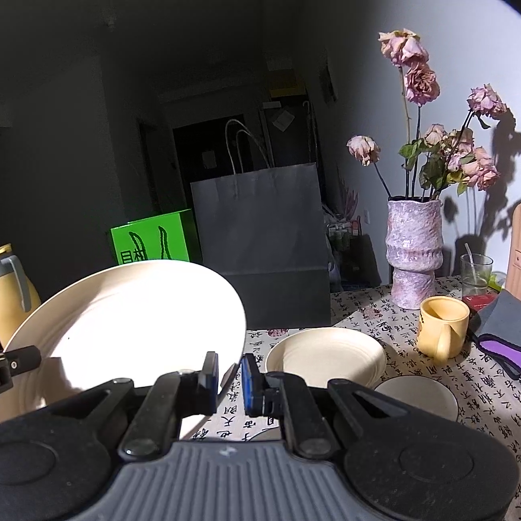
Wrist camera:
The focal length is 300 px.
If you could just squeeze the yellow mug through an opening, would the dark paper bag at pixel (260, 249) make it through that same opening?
no
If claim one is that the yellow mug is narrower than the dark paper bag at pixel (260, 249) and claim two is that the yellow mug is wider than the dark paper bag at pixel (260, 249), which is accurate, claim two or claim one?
claim one
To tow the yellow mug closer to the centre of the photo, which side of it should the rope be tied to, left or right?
left
